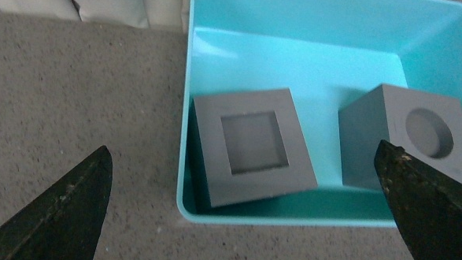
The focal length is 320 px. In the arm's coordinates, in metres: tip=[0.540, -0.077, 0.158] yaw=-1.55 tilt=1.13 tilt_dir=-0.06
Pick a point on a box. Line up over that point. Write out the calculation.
Box: at (251, 156)
Spot straight below the gripper: (170, 254)
Offset right in the image ≈ 0.053 m
Offset up in the image ≈ 0.066 m
Image right, in the arm's axes = (cos(yaw), sin(yaw)) = (cos(-1.55), sin(-1.55)) = (0.021, -1.000)
Image up, in the arm's axes = (-sin(yaw), cos(yaw)) = (1.000, 0.021)
Move = offset right × image right + offset up × image up = 0.053 × (0.021, -1.000) + 0.066 × (1.000, 0.021) = (0.067, -0.052) m
Goal = tip + move = (0.540, -0.077) + (0.067, -0.052) = (0.607, -0.129) m
Length of the move = √(0.067² + (-0.052)²) = 0.085 m
Lined up already (within 0.02 m)? 0.085 ≥ 0.02, so no
